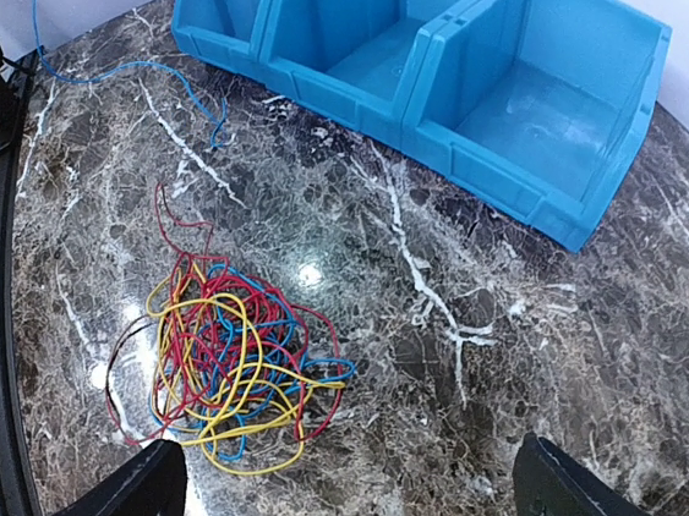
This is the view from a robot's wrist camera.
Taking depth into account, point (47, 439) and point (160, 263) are 16.9 centimetres apart.
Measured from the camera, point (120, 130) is 39.8 centimetres away.
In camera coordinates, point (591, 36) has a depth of 32.3 centimetres.
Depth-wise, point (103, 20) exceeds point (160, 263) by 27.9 centimetres.
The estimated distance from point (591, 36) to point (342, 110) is 26.4 centimetres.
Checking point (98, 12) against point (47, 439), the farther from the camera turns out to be point (98, 12).
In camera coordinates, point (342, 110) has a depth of 32.3 centimetres.
